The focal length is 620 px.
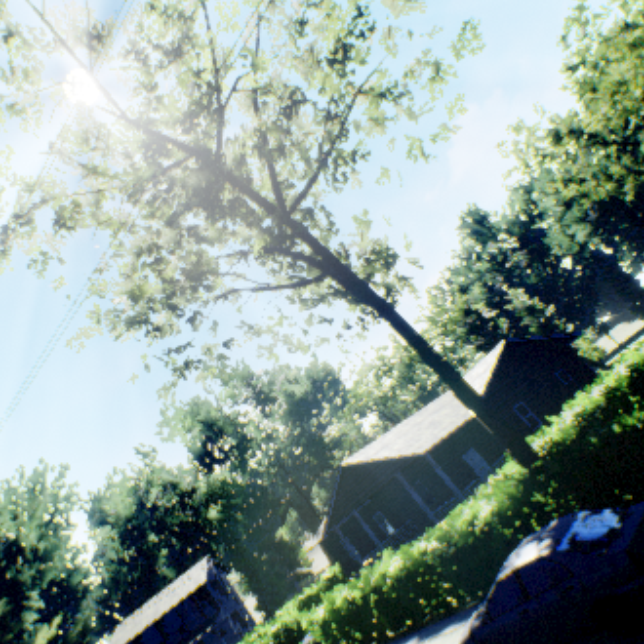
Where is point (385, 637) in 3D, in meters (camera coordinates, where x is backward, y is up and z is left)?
(-23.11, -11.40, -2.16)

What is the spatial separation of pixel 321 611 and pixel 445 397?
18.0 meters

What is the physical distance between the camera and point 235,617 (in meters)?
59.1

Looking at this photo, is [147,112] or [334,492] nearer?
[147,112]

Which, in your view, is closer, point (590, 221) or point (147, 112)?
point (147, 112)

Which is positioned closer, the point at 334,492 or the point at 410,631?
the point at 410,631

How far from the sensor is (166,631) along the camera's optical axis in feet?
184

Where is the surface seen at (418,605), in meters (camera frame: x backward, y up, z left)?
(-20.61, -9.10, -2.97)

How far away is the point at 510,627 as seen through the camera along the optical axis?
1171 cm

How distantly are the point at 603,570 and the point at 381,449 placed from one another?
23335mm

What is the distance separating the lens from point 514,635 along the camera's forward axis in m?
11.7

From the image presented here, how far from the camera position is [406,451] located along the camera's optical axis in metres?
31.0

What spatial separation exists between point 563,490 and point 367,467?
18.5m

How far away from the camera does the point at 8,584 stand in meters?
32.2

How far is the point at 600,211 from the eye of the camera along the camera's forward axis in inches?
3196

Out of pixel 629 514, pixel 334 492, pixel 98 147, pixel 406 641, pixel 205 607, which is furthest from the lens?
pixel 205 607

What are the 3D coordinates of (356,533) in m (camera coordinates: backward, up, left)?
(-44.64, -14.88, -2.15)

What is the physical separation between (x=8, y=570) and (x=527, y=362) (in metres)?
31.5

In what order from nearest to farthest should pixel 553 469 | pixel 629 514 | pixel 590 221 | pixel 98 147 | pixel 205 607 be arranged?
pixel 629 514 → pixel 553 469 → pixel 98 147 → pixel 205 607 → pixel 590 221

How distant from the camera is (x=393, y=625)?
74.6 feet

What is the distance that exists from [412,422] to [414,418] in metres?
0.82

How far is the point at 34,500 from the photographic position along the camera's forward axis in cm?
3054

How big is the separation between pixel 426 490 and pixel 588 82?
141ft
